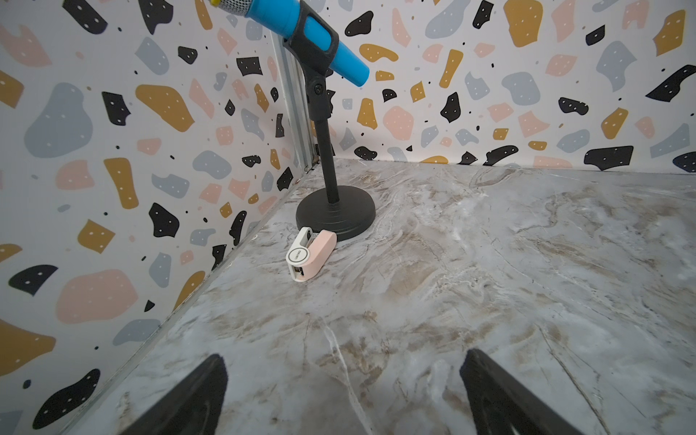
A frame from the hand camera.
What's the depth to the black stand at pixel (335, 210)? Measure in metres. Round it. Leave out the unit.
0.33
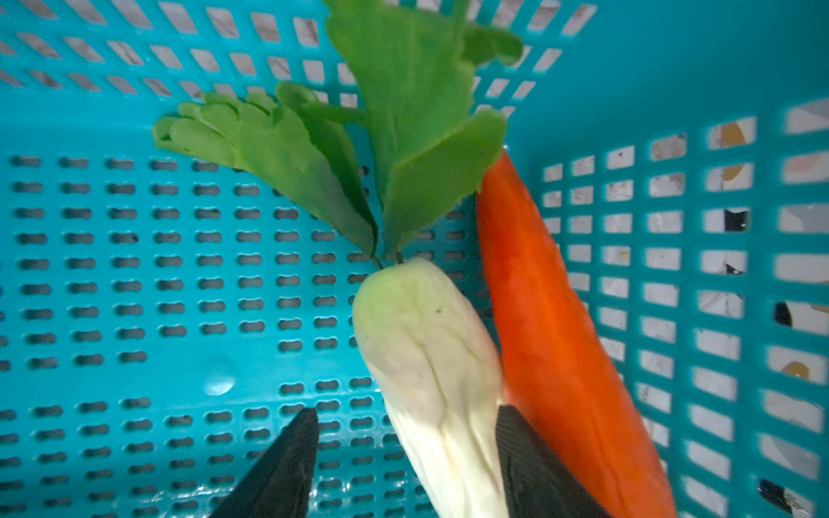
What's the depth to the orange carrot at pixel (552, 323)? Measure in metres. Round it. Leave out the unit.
0.10
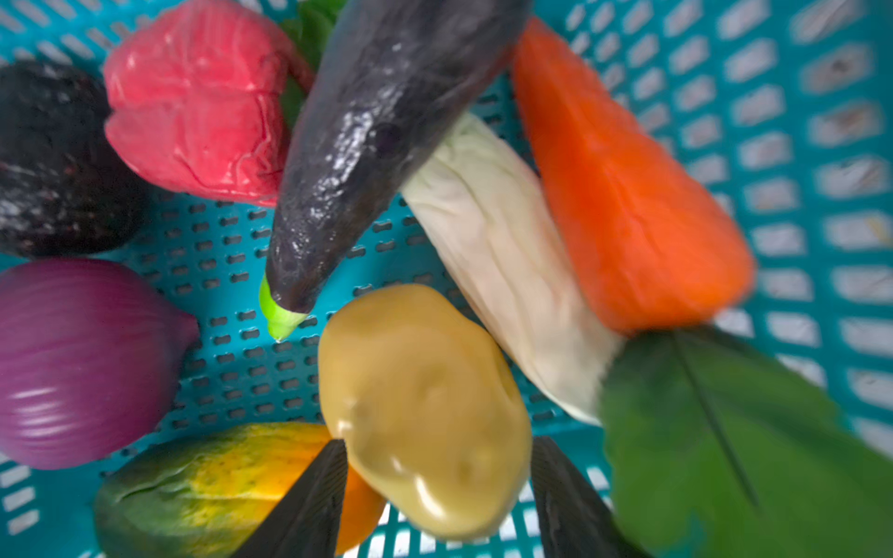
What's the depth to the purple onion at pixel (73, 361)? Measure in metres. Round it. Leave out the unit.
0.11
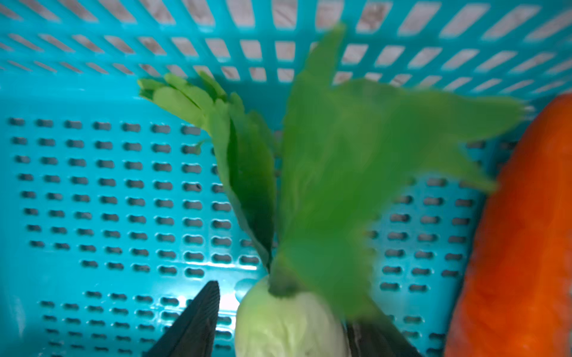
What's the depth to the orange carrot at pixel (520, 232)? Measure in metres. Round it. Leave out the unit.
0.08
